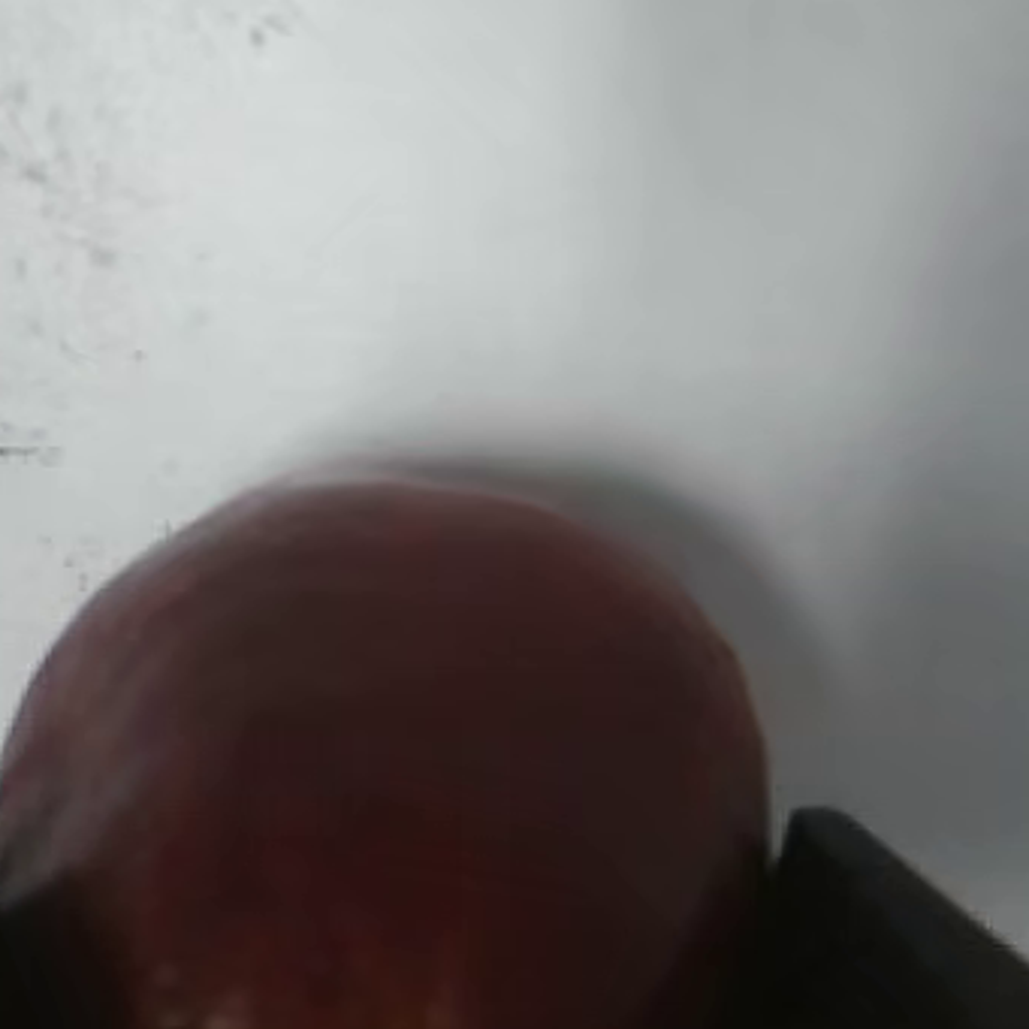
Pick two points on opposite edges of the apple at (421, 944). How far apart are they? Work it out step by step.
True size: about 5.7 cm
Opposite edges: (1, 944), (752, 944)
Apparent size = 752 - 1 = 751 px
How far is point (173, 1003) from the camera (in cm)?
9.9
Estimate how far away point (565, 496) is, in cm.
15.9
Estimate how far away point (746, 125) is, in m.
0.142
